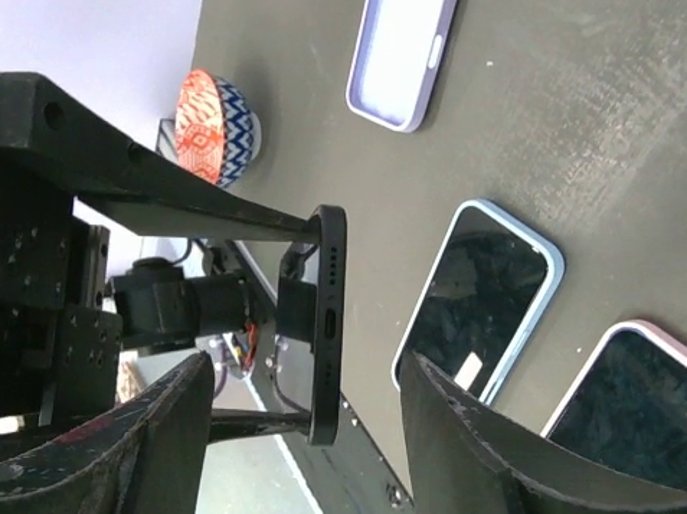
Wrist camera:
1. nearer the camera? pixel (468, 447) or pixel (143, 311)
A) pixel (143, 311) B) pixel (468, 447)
B
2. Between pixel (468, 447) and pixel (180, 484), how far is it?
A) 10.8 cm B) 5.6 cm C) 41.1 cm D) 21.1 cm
B
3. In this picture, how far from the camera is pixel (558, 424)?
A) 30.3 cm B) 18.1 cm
A
